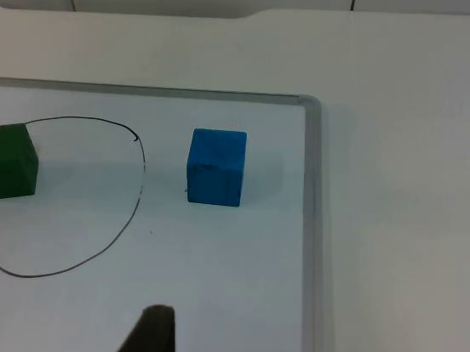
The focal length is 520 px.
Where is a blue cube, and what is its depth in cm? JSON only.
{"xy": [216, 167], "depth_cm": 44.1}
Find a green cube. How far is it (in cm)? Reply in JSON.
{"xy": [2, 161], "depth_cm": 45.6}
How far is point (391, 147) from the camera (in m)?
0.528
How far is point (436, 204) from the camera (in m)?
0.476
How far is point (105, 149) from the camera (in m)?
0.534
